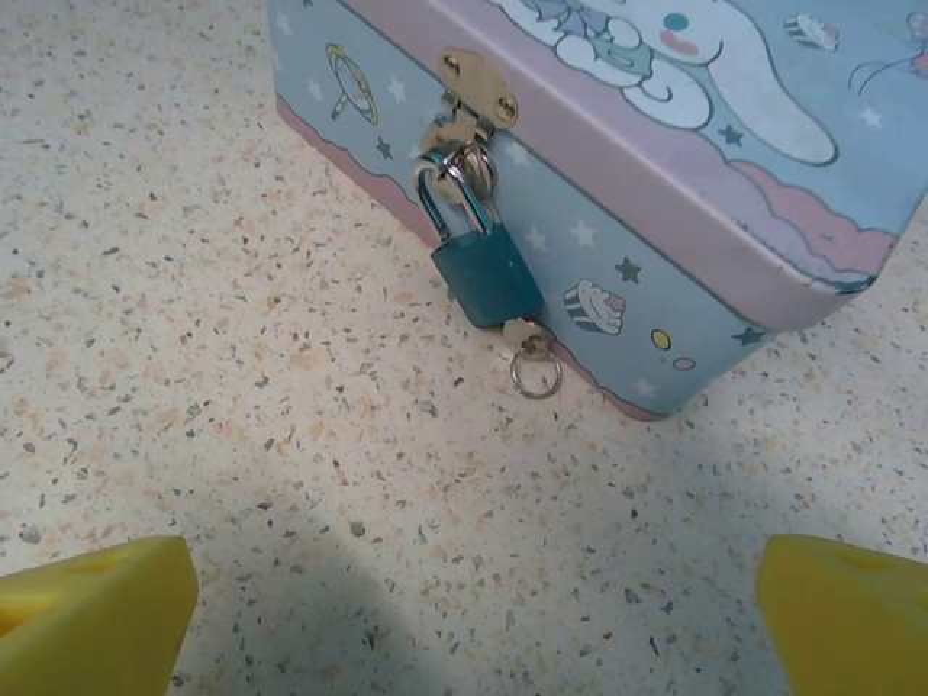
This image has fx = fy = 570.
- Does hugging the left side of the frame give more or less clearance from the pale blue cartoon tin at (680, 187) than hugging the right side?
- more
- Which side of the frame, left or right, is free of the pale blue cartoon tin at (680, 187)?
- left
